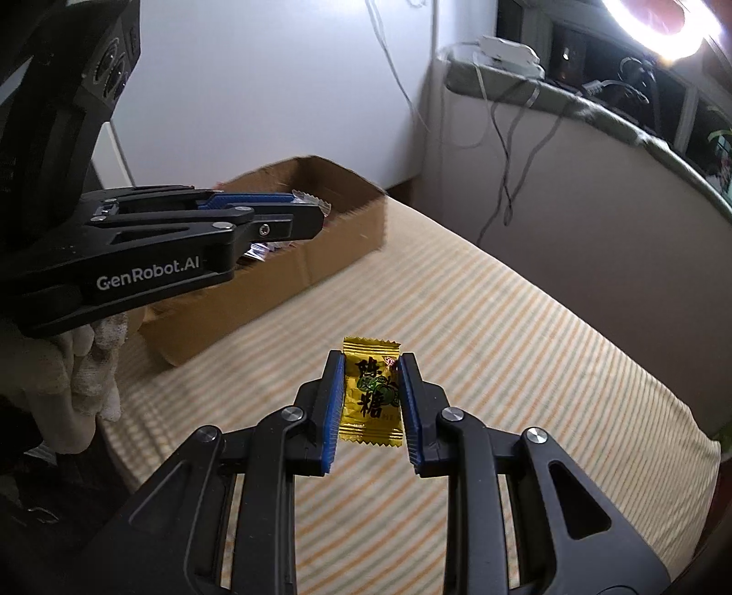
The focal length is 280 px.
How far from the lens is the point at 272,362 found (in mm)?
216

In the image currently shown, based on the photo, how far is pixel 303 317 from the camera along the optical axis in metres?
0.248

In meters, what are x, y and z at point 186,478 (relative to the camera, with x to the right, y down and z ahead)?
(-0.045, 0.047, 0.047)

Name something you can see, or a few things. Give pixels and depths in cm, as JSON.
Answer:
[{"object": "yellow candy packet", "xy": [371, 393], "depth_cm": 11.2}, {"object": "cloth", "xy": [526, 348], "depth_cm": 22.0}, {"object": "box", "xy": [298, 270], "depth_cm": 23.7}]

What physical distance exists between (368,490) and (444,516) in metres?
0.055

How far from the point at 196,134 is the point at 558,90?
604 mm

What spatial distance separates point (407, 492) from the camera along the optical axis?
0.150 meters

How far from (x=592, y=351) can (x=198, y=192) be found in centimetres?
34.7

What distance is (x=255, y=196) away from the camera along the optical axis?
14.2 cm

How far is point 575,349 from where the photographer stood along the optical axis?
21.3cm

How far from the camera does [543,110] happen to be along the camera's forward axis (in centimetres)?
36.7

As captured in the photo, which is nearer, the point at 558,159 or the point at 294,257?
the point at 294,257

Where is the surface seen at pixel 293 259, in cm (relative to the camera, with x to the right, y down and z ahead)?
(-6.1, -2.3, 22.4)

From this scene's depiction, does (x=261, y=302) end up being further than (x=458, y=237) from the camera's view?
No

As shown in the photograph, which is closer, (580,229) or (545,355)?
(545,355)

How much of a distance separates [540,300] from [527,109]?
39.8 centimetres

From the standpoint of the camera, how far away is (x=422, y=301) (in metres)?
0.257

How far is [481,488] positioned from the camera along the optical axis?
47 mm
